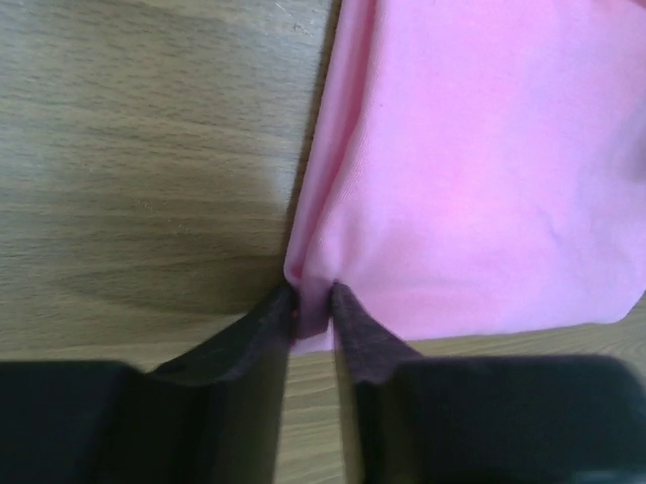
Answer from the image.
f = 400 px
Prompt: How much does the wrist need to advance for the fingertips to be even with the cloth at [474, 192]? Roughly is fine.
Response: ~29 millimeters

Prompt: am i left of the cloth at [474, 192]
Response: yes

